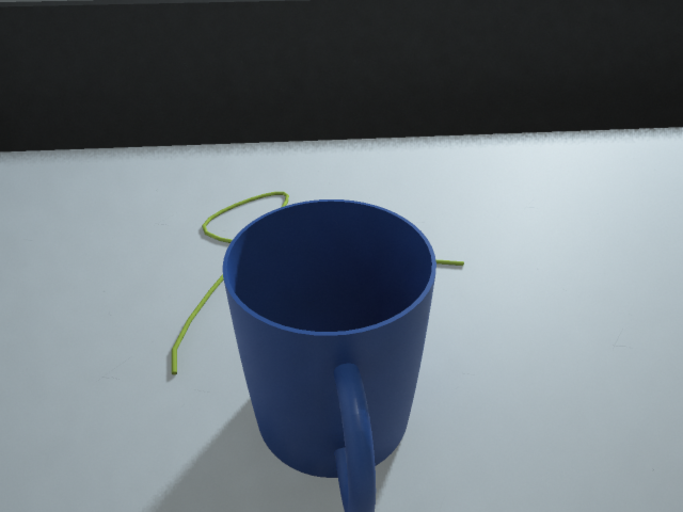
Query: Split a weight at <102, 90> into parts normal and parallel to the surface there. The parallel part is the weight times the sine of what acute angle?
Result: 90°.
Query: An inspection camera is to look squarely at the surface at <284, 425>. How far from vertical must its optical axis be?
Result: 88°.
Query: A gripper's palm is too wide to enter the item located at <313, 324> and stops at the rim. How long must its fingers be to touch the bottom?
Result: 0.102 m.
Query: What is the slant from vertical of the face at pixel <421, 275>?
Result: 0°.
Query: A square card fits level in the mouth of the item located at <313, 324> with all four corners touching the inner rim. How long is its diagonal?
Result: 0.086 m.
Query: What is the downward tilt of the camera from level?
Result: 39°.
